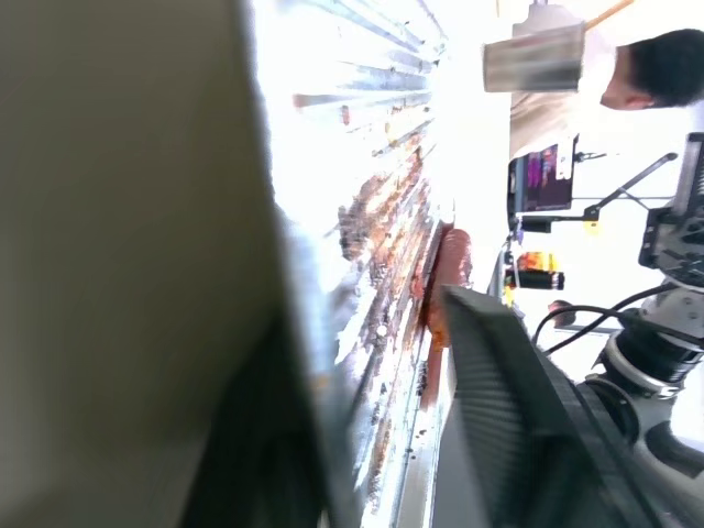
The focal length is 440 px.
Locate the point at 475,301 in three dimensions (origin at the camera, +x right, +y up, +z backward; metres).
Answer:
(0.026, -0.008, -0.091)

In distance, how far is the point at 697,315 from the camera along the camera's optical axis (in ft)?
1.026

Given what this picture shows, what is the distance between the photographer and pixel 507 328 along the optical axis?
0.248 feet

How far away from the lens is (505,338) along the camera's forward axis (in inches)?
2.90

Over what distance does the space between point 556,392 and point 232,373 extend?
51mm

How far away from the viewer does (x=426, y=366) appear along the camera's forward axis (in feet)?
0.472

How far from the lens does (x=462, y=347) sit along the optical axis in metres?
0.087

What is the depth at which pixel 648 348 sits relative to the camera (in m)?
0.336

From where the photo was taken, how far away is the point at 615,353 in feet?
1.164

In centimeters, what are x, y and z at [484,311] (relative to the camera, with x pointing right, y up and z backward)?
(2.5, -0.9, -8.1)

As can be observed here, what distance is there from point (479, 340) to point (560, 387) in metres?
0.015

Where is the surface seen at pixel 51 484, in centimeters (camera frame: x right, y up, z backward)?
(-4.1, -3.0, -5.8)

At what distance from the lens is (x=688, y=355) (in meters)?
0.321

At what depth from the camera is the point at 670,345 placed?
12.84 inches
